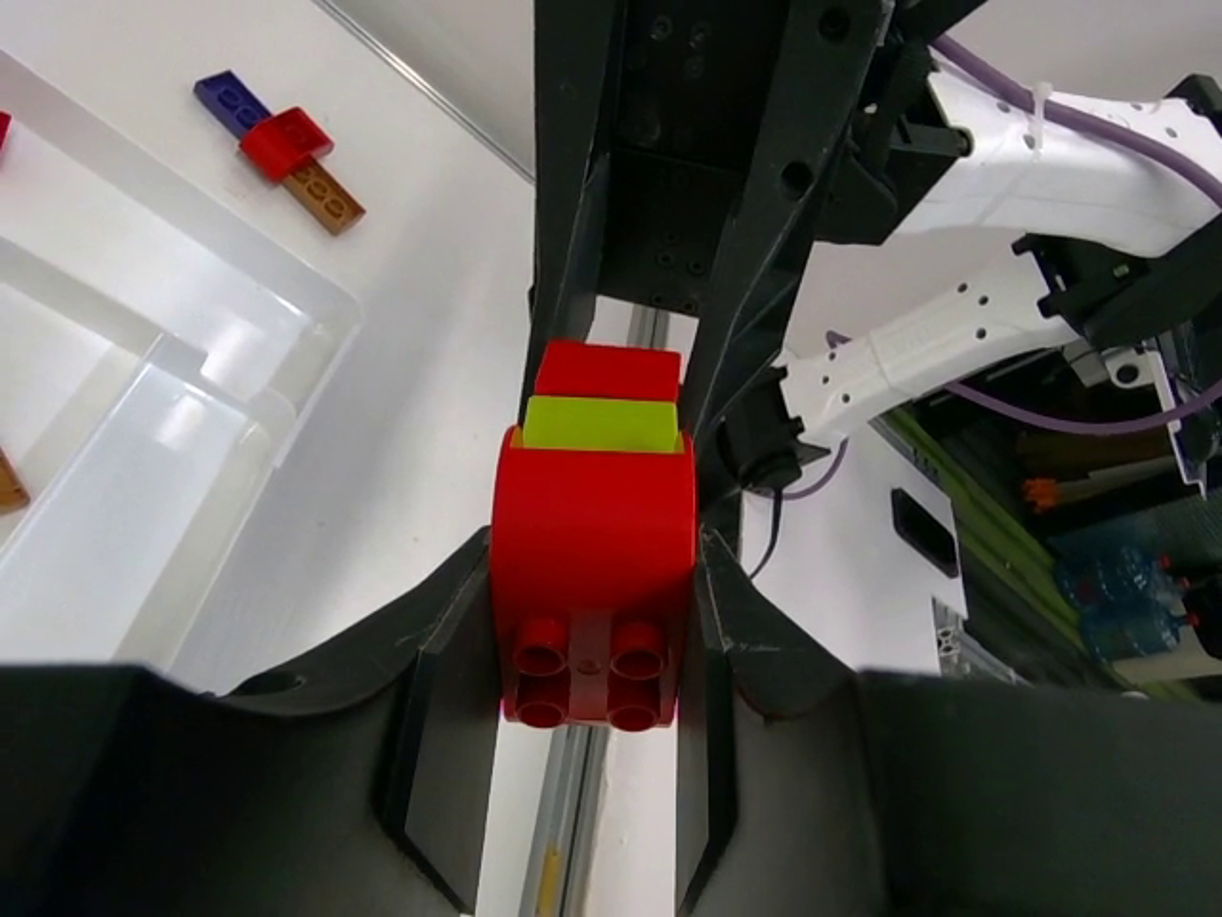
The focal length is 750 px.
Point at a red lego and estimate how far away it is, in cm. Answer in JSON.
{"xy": [287, 142], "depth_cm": 49.9}
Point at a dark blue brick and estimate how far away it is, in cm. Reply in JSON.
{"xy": [222, 94], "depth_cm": 50.2}
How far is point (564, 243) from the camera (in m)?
0.19
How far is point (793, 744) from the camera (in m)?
0.04
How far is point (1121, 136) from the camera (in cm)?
34.3
